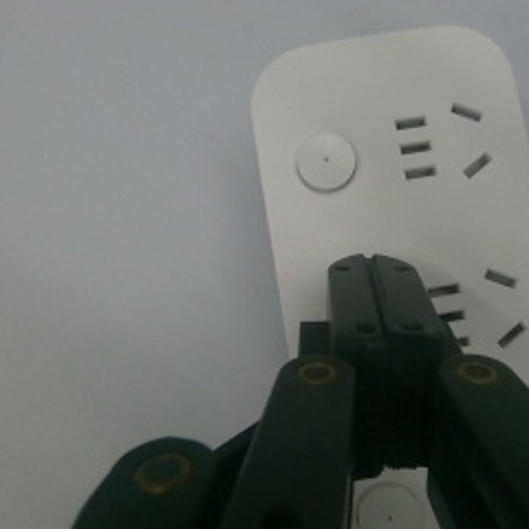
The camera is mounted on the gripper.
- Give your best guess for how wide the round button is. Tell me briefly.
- The round button measures 0.014 m across.
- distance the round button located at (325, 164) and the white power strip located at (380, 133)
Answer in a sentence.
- The segment joining the round button and the white power strip has a length of 0.016 m.
